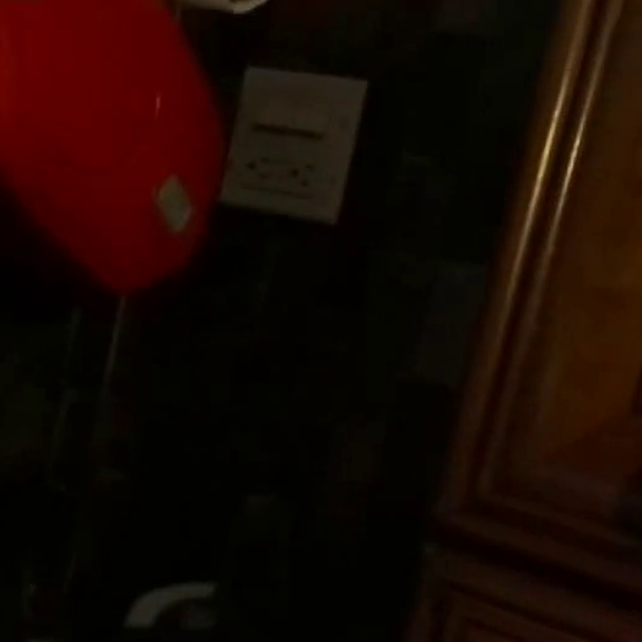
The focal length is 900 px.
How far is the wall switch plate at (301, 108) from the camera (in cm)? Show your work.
Actual size: about 11.2 cm
Opposite edges: (279, 213), (307, 73)
Size in pixels = sqrt((307 - 279)^2 + (213 - 73)^2) = 143 px
Distance = focal length * actual size / size in pixels = 900 * 11.2 / 143 = 70.5 cm
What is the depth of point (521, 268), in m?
0.280
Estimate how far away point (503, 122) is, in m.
0.672
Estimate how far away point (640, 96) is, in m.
0.264
